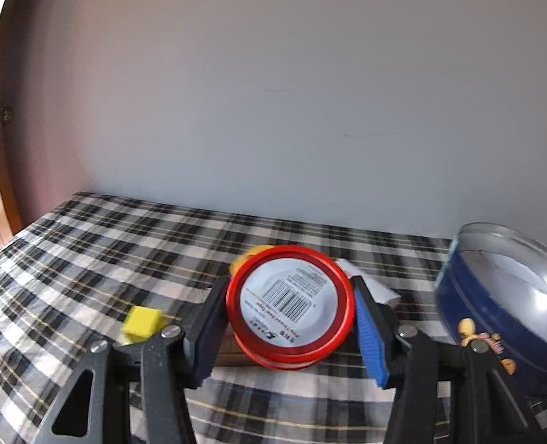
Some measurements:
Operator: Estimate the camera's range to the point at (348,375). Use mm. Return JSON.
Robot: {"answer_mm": 173}
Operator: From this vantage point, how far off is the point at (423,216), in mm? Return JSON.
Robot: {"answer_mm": 367}
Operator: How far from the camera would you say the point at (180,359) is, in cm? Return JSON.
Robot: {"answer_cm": 6.9}
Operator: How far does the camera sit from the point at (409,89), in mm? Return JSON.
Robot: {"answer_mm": 290}
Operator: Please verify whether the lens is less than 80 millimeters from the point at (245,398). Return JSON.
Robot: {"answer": false}
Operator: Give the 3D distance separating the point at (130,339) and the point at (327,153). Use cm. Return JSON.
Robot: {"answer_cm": 32.7}
